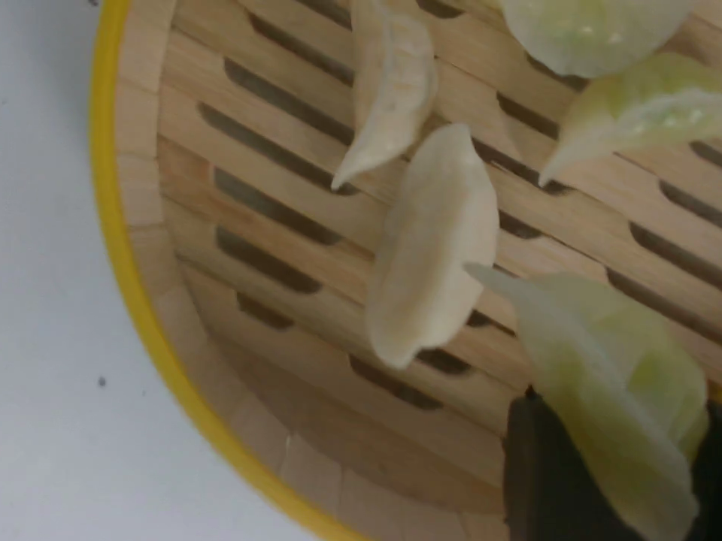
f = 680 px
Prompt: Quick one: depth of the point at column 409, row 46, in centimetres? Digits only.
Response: 17.6

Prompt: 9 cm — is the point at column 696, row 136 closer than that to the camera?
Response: no

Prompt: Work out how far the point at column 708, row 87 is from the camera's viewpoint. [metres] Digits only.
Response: 0.170

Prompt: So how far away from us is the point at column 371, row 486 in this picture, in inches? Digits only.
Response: 7.3

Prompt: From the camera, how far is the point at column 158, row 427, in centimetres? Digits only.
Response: 23.1

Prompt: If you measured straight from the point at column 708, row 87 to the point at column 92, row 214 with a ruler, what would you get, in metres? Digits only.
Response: 0.185

